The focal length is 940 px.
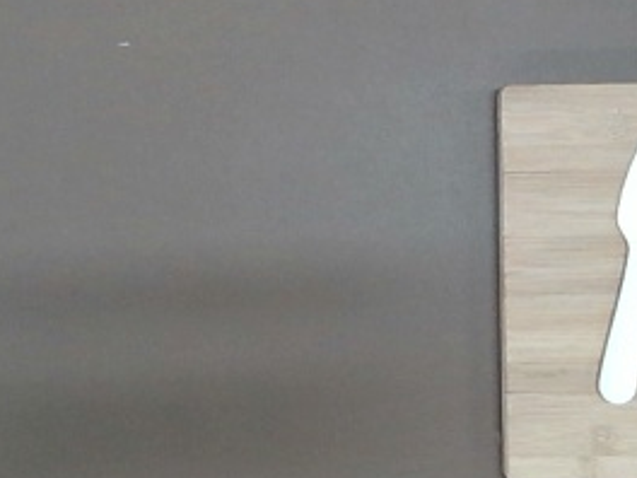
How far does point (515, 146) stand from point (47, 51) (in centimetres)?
29.1

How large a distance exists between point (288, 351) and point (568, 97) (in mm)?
227

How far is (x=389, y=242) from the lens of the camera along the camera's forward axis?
0.569 meters

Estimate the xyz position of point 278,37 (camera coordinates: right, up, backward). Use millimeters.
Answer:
(-24, 124, -570)

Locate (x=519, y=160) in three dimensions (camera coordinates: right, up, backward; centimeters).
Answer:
(12.1, 4.7, -55.1)

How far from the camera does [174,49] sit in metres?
0.573

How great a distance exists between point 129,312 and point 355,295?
0.455 feet

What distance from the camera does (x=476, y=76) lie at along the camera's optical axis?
0.564m

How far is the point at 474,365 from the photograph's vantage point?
568 millimetres

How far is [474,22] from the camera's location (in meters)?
0.563

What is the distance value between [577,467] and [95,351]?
0.299 m

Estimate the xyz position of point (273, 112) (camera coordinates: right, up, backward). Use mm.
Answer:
(-27, 78, -571)

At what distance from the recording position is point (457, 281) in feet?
1.861

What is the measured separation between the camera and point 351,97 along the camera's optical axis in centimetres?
56.8

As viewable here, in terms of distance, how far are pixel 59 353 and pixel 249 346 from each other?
0.383 ft

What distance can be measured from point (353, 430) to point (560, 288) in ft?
0.498

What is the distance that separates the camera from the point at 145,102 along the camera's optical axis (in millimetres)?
575

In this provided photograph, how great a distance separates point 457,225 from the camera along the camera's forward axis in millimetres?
567
